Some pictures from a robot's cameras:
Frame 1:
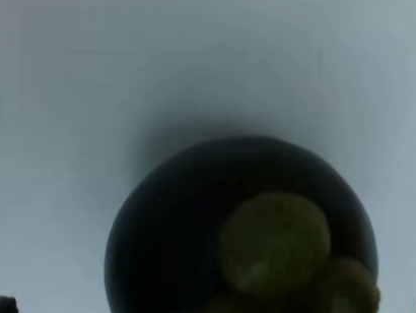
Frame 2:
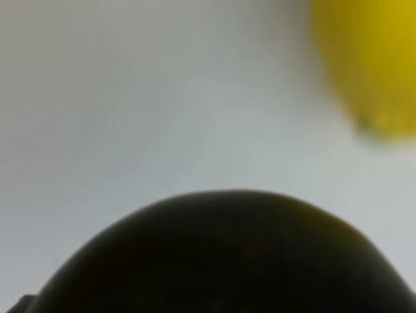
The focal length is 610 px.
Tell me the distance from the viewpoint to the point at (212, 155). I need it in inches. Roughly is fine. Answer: 8in
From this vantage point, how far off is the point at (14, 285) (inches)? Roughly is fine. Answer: 8in
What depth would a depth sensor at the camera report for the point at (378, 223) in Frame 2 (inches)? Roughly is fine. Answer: 8in
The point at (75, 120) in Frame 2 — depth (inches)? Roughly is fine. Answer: 8in
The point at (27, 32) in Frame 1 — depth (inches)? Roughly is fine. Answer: 6in
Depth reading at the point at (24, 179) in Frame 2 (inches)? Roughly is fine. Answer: 8in
